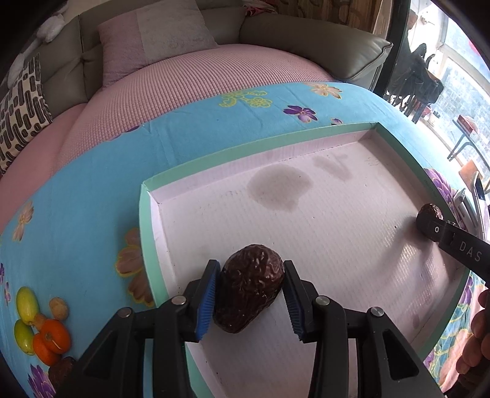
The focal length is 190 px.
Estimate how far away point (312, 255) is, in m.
0.135
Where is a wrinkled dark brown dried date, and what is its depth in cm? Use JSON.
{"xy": [248, 294], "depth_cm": 9.5}
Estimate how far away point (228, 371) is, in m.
0.094
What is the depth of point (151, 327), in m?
0.062
